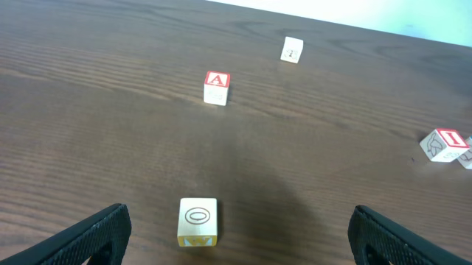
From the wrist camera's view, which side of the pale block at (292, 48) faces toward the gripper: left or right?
left
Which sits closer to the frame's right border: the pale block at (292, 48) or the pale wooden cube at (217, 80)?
the pale block
